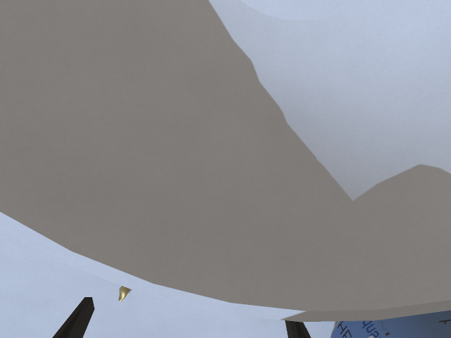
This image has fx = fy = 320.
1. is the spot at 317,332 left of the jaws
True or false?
false
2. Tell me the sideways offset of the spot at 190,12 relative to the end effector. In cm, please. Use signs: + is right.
+0.4
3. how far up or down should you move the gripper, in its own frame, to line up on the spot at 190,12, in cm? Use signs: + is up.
+9.9
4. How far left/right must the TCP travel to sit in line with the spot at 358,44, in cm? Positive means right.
+5.3
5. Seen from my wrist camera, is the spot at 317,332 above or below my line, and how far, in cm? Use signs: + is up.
-4.6
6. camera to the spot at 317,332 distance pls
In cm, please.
16.2
